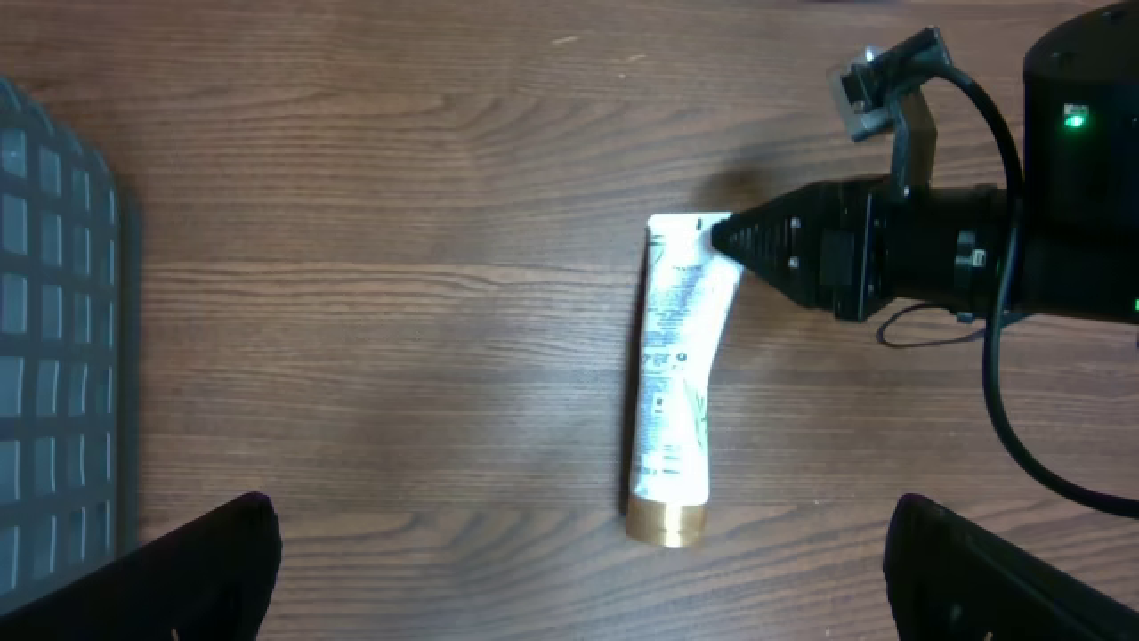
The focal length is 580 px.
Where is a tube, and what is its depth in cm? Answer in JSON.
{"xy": [694, 275], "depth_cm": 36.1}
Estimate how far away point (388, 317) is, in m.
0.39
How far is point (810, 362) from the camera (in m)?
0.40
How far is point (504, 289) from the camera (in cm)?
39.4
